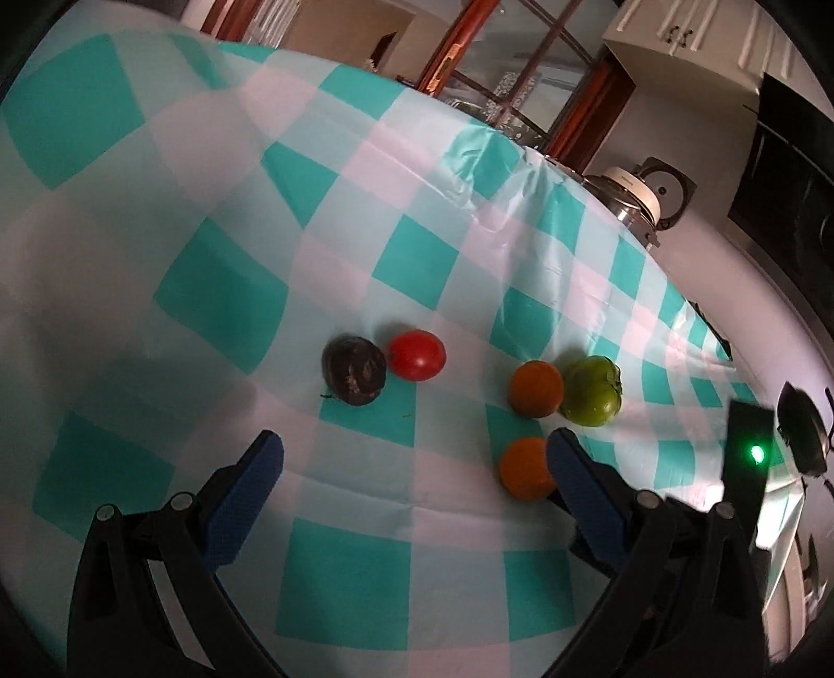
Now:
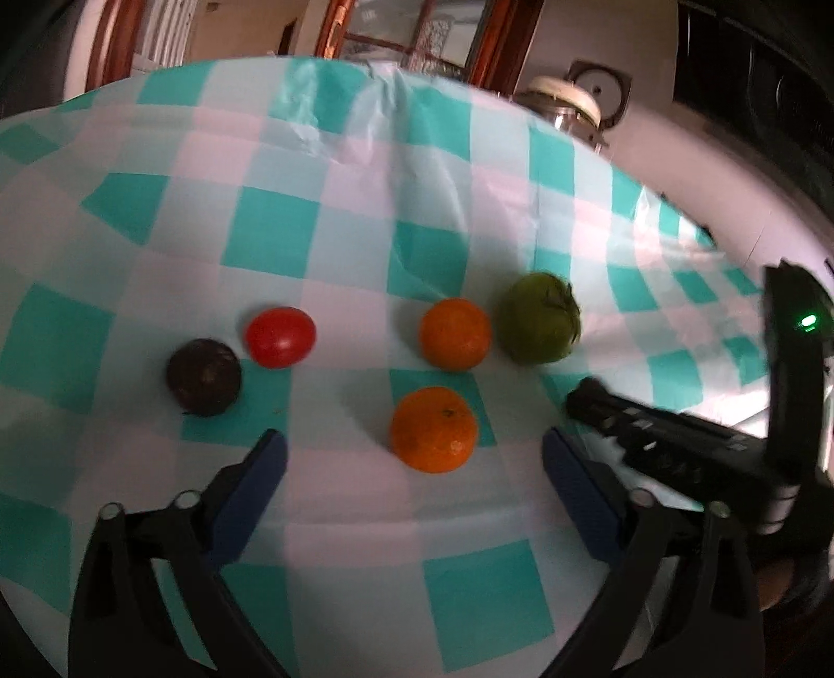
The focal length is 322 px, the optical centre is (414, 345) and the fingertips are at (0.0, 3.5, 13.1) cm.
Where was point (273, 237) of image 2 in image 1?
[418, 267]
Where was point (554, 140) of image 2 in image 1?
[633, 250]
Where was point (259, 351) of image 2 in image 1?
[400, 362]
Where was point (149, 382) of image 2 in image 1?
[308, 360]
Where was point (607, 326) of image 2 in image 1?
[634, 409]
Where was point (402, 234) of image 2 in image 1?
[510, 298]
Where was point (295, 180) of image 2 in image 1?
[443, 225]
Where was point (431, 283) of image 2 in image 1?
[521, 343]
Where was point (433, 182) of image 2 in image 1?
[547, 266]
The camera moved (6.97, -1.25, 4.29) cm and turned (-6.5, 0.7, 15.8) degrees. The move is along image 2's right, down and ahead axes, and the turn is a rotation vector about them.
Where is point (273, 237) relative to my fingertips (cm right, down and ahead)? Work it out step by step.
Same point in image 1: (418, 267)
Lens distortion: too large to triangulate
Depth ~ 18.1 cm
Right of the camera ~ -8.8 cm
Down from the camera ~ -6.8 cm
Offset = (right, down, depth) - fingertips = (-8.8, -6.8, 18.1) - (0.0, 3.5, 13.1) = (-8.8, -10.3, 5.0) cm
Between the fingers? no
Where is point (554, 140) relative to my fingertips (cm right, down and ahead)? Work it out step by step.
Same point in image 1: (633, 250)
Lens distortion: too large to triangulate
Depth ~ 22.2 cm
Right of the camera ~ 12.3 cm
Down from the camera ~ -18.0 cm
Offset = (right, down, depth) - fingertips = (12.3, -18.0, 22.2) - (0.0, 3.5, 13.1) = (12.3, -21.5, 9.1) cm
Between the fingers? no
